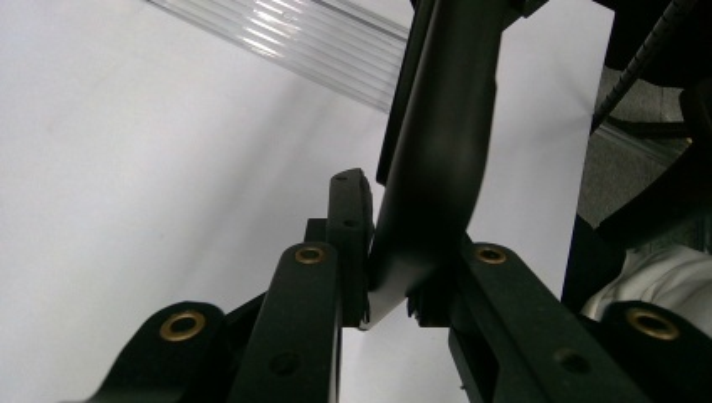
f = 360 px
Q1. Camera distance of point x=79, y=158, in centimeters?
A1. 23.4 cm.

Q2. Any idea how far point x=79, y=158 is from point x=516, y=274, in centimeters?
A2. 26.9 cm.

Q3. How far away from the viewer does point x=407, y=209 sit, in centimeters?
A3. 6.2 cm.

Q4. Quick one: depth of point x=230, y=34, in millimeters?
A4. 287 mm.

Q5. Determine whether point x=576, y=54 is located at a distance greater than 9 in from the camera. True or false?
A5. True.

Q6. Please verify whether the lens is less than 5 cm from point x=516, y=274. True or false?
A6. False.

